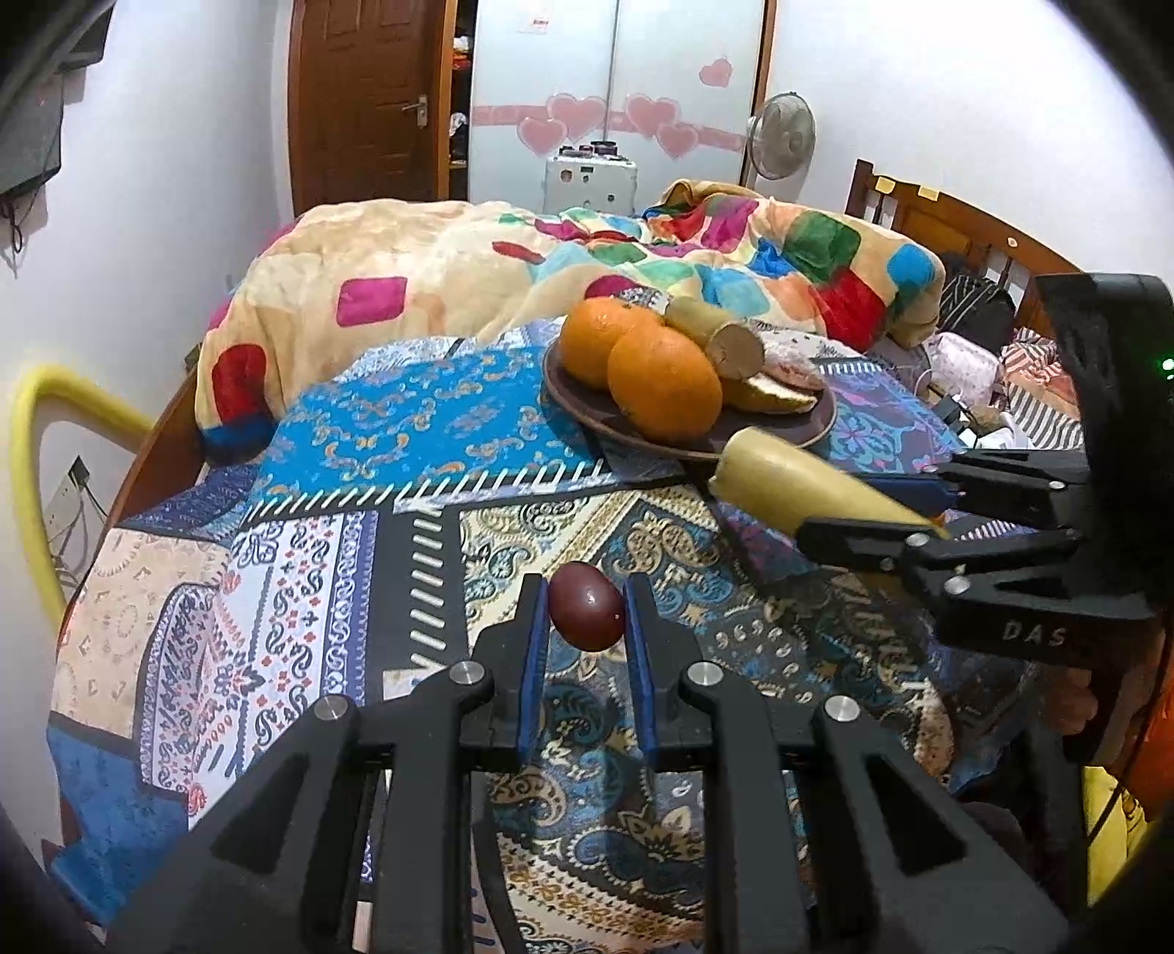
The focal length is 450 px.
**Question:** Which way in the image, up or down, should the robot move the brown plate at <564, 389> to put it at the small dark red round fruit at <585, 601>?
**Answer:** down

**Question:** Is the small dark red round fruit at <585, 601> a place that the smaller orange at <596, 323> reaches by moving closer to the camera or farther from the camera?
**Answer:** closer

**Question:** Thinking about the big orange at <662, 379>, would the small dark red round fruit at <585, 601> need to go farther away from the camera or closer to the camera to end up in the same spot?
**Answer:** farther

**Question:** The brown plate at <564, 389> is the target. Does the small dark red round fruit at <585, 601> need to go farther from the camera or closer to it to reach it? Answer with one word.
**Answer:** farther

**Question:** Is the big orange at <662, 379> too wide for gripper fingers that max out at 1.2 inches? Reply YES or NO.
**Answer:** YES

